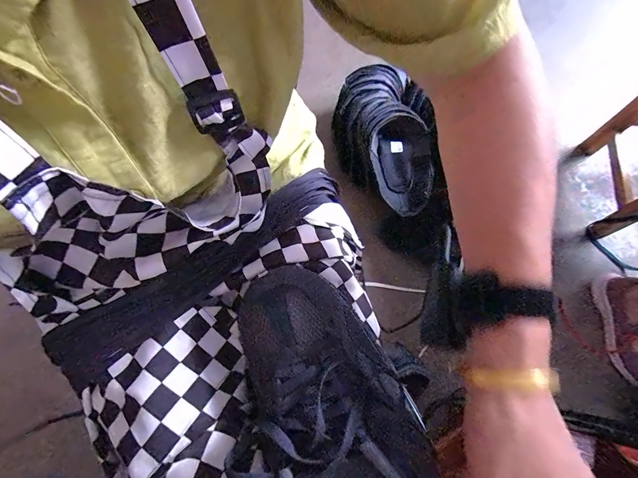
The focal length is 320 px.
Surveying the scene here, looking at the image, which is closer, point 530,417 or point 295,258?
point 530,417

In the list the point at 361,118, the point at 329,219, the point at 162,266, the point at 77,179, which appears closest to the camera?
the point at 77,179

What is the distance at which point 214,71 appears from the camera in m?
0.179

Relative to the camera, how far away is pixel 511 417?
17.8 centimetres

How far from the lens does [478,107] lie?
0.229 metres

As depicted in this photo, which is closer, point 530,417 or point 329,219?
point 530,417

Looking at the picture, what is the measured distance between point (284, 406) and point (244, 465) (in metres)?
0.066

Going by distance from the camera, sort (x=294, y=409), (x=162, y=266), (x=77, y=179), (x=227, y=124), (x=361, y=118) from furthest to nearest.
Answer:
(x=361, y=118), (x=162, y=266), (x=294, y=409), (x=227, y=124), (x=77, y=179)

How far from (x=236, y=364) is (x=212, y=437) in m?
0.066

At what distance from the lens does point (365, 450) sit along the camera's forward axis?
212 millimetres

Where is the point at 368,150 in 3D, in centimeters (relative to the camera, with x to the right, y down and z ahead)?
(11.3, -20.3, 72.2)

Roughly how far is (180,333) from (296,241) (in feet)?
0.457

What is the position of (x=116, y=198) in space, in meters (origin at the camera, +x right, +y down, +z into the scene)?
(-0.117, -0.023, 0.182)

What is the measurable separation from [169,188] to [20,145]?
0.281 ft

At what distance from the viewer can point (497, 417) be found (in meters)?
0.181

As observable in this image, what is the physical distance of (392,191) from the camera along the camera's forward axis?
2.388 feet

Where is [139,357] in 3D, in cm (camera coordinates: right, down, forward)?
(-16.0, 10.5, 28.1)

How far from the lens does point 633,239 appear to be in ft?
2.584

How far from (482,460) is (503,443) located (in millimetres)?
17

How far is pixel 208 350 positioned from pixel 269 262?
10.5 cm

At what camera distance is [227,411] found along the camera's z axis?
0.894 feet

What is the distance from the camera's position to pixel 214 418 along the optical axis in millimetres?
270

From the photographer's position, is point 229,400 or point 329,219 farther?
point 329,219
